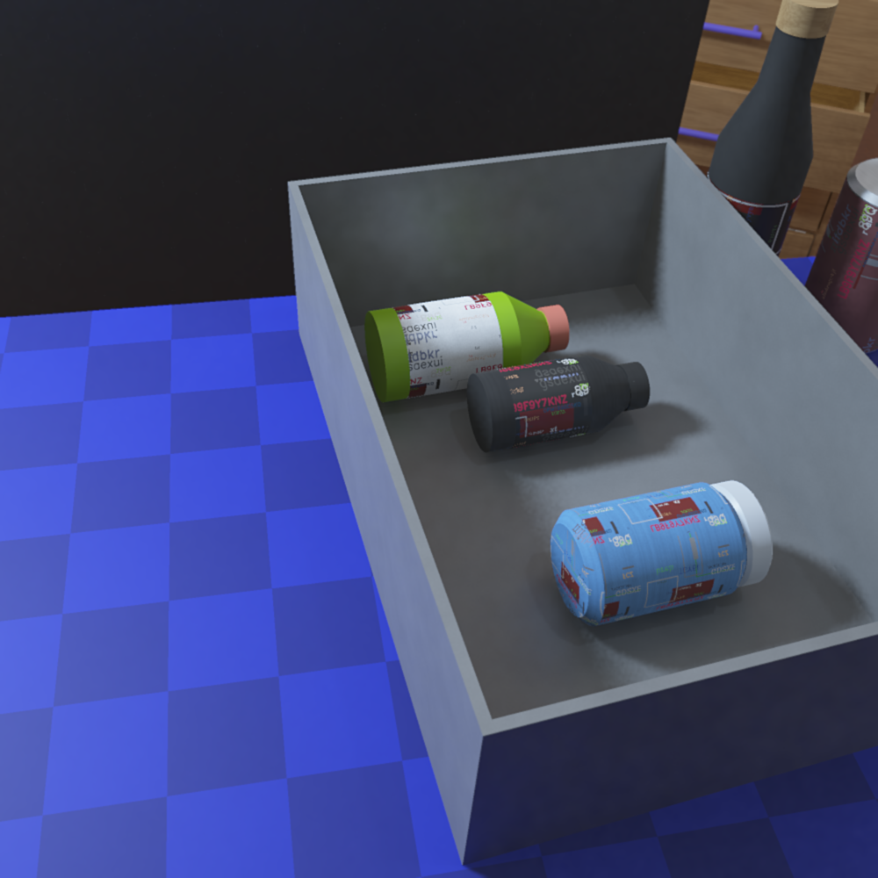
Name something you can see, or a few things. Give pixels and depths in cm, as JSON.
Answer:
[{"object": "bottle", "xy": [551, 399], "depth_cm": 58.4}]

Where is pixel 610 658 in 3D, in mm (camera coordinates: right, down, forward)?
(89, 115, 510)

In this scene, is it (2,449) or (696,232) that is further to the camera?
(696,232)

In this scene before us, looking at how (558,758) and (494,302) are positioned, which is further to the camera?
(494,302)

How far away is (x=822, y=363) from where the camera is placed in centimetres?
53.7

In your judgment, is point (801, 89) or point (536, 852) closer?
point (536, 852)

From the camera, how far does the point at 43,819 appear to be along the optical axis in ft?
1.450

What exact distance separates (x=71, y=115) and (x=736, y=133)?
0.652 metres

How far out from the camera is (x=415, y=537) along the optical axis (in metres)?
0.412

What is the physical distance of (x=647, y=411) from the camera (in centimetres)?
64.3

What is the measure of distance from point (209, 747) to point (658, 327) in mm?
423

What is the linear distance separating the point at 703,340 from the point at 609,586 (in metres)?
0.240

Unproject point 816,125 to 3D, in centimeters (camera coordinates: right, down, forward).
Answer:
(61.9, -51.4, 161.0)

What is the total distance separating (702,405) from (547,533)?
0.159m

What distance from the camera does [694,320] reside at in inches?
26.07

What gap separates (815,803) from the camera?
463mm

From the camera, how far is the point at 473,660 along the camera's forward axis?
1.660ft

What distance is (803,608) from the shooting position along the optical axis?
0.538m
